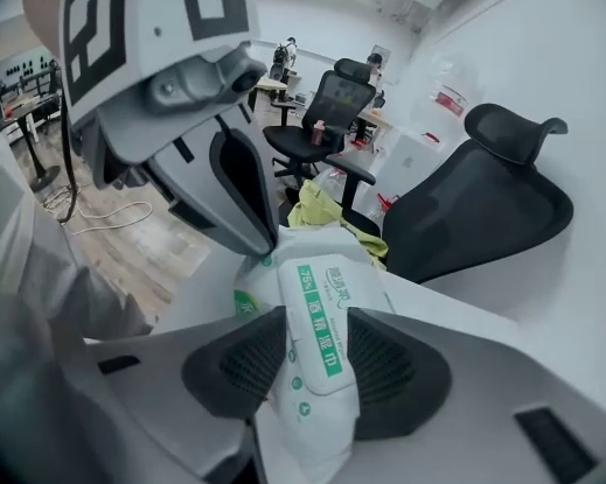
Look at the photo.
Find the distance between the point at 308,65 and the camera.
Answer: I'd say 342.7 centimeters.
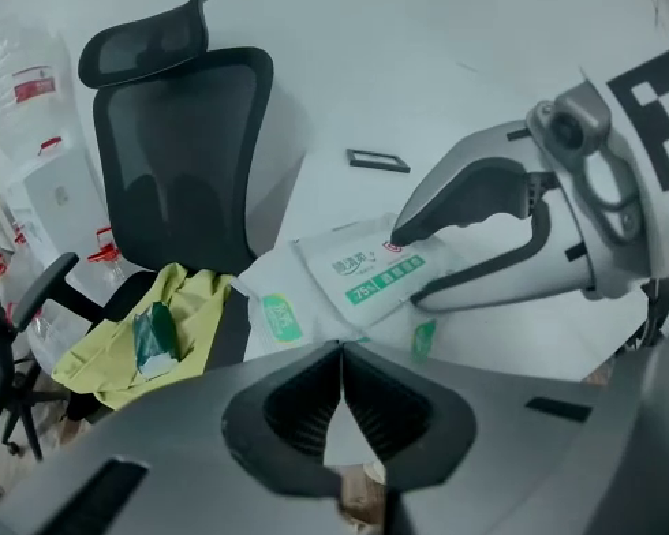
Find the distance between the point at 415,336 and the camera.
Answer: I'd say 13.9 centimeters.
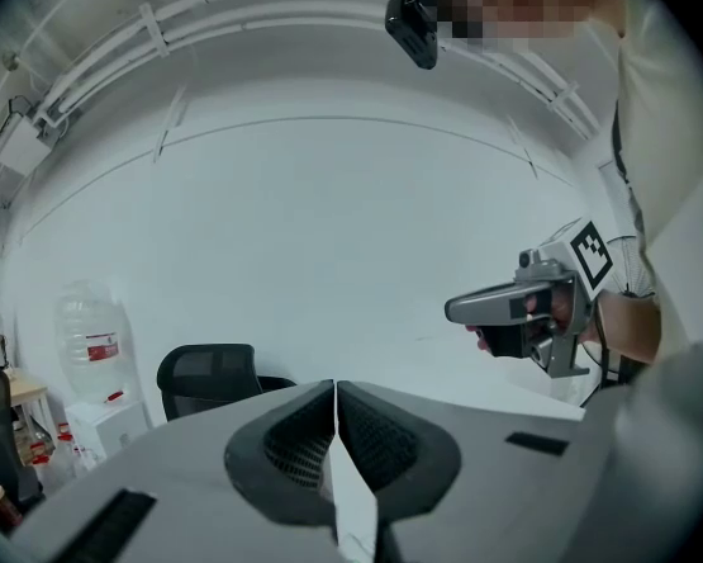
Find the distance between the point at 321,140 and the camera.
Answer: I'd say 79.3 centimeters.
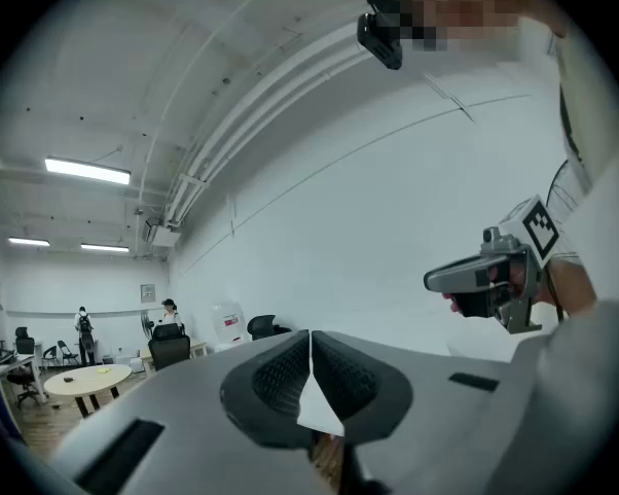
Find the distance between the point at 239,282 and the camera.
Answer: I'd say 171.0 centimeters.
